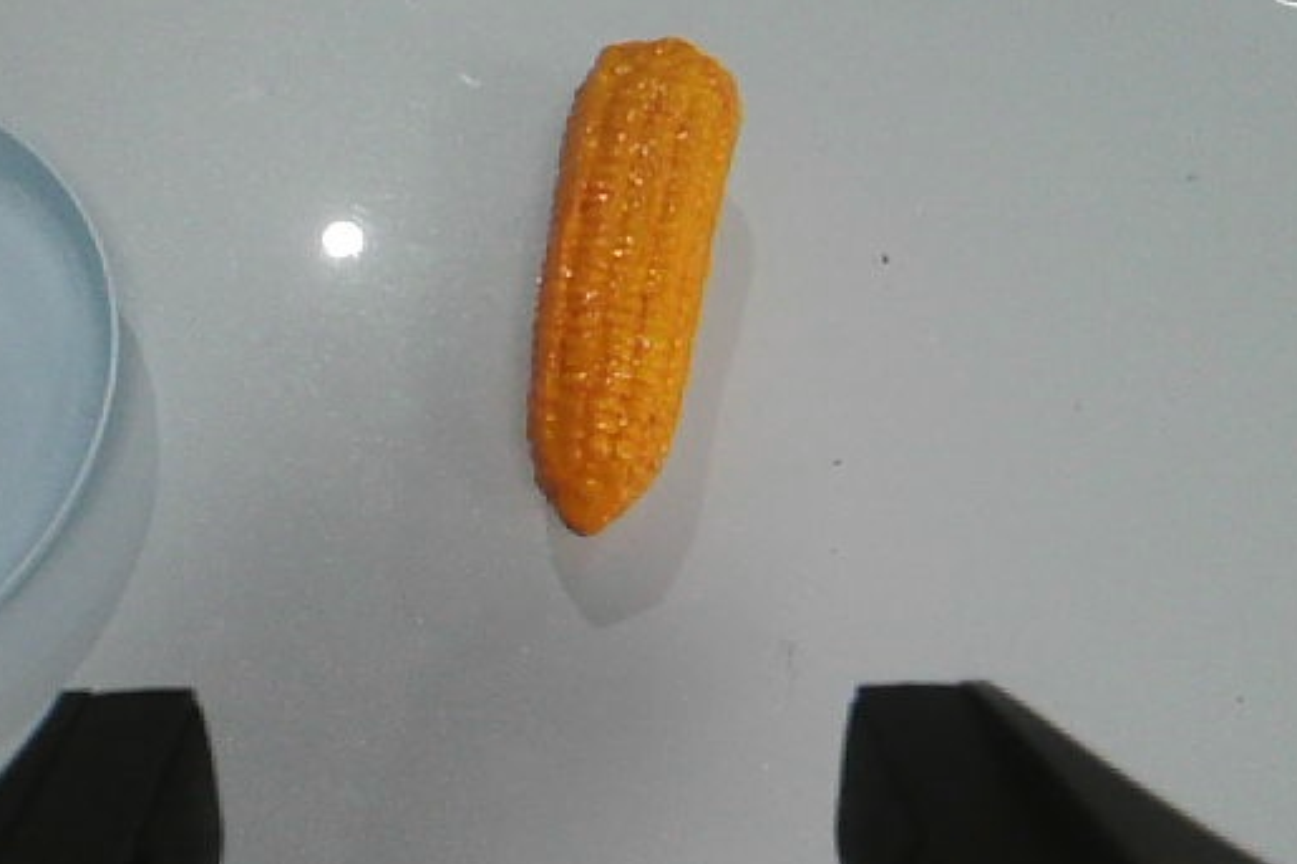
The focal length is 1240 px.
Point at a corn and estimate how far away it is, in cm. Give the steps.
Pixel: (653, 119)
Edge pixels: (571, 528), (669, 42)
Span in pixels = √((669 - 571)² + (528 - 42)²) = 496 px
Real span ≈ 13.3 cm
Depth = focal length × real span / span in pixels = 1240 × 13.3 / 496 = 33.2 cm
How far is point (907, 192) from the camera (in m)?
0.363
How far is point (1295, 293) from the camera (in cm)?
35.0
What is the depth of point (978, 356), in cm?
34.3
